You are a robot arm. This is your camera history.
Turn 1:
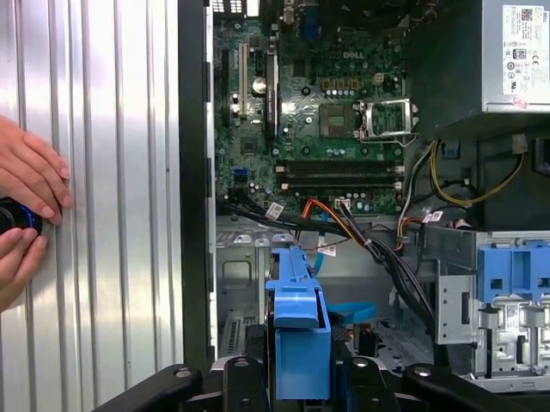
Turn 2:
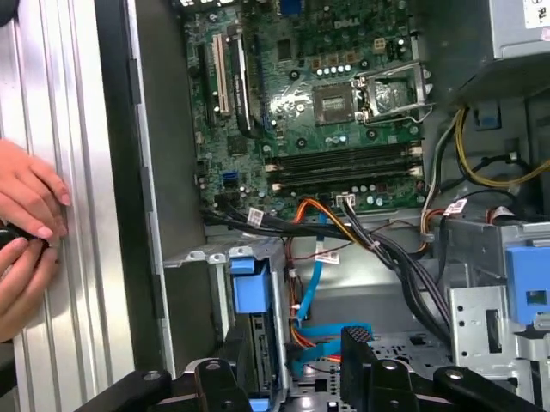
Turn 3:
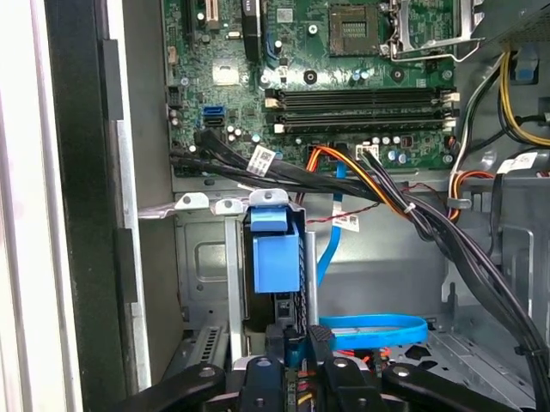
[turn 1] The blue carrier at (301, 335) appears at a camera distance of 13.0 cm.
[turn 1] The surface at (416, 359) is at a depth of 34.0 cm.
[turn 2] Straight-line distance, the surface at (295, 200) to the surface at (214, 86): 15.6 cm.
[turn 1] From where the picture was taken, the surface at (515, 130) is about 36.9 cm away.
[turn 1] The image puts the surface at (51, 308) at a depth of 43.3 cm.
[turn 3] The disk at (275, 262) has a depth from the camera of 15.6 cm.
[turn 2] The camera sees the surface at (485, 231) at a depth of 23.2 cm.
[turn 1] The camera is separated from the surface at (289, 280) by 15.9 cm.
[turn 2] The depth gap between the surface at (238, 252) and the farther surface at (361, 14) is 11.5 cm.
